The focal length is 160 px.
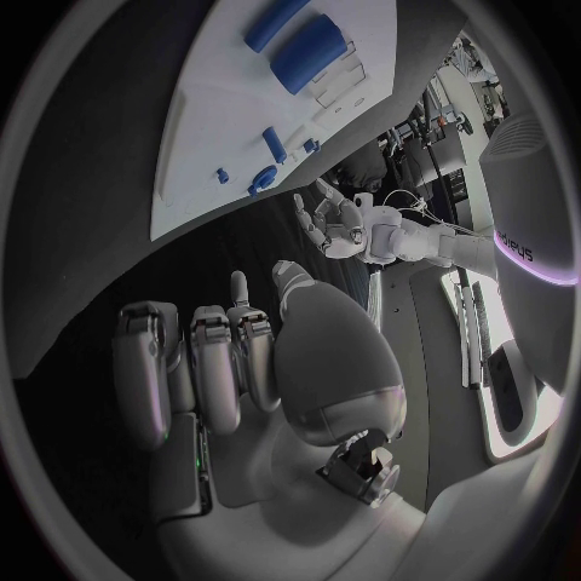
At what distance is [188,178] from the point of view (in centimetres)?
14.2

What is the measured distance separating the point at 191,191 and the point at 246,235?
512 millimetres

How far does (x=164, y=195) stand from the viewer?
0.13m

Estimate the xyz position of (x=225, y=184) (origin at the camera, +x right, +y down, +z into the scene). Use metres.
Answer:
(-0.102, -0.142, 0.240)

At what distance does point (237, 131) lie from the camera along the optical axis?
0.438 feet

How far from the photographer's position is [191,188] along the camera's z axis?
16.2cm

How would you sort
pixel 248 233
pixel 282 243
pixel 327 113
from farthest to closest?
1. pixel 282 243
2. pixel 248 233
3. pixel 327 113

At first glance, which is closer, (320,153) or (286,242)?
(320,153)

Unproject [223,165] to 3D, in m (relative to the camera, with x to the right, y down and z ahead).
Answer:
(-0.079, -0.125, 0.172)

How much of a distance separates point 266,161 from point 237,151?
0.11 meters

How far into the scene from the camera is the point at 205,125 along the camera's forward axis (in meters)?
0.10

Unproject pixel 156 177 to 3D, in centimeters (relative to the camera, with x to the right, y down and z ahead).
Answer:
(-13.4, -9.3, 12.0)

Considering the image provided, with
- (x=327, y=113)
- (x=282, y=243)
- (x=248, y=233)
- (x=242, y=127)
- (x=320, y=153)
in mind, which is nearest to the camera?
(x=242, y=127)

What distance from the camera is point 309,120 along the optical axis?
210 millimetres

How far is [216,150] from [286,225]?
89.6 centimetres

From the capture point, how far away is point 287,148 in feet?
0.86

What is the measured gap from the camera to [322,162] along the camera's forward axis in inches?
21.32

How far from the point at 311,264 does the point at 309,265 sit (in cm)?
4.9

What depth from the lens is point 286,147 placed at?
255 millimetres

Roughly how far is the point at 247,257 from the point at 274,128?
1.743 ft

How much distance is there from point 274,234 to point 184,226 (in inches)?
25.14

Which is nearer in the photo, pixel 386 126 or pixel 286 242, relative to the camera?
pixel 386 126

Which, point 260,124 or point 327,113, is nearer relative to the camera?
point 260,124
